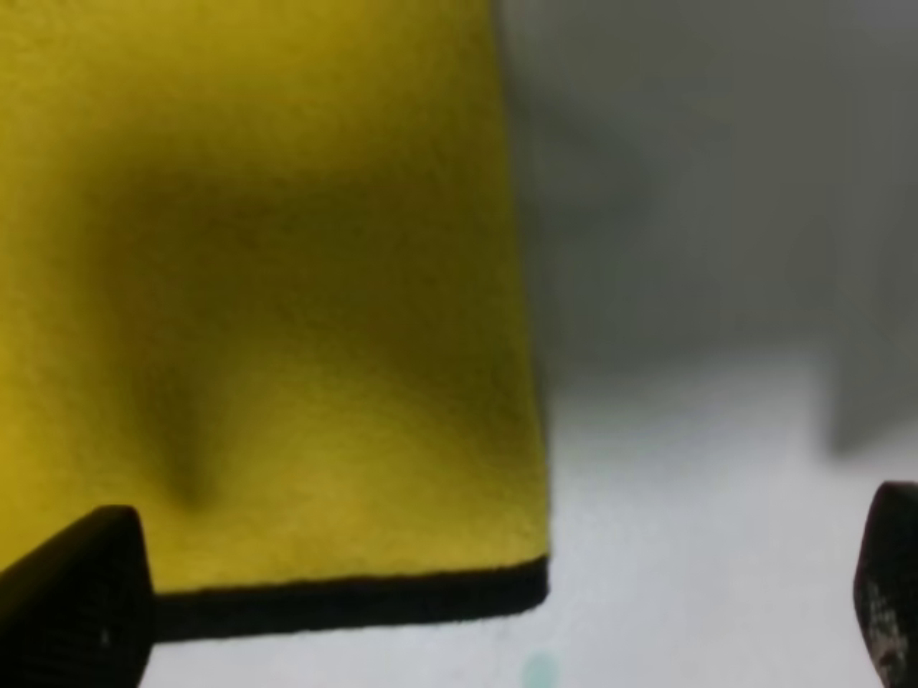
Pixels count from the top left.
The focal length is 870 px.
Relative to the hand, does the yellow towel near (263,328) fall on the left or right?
left
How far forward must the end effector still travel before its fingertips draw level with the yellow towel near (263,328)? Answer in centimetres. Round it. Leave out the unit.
2
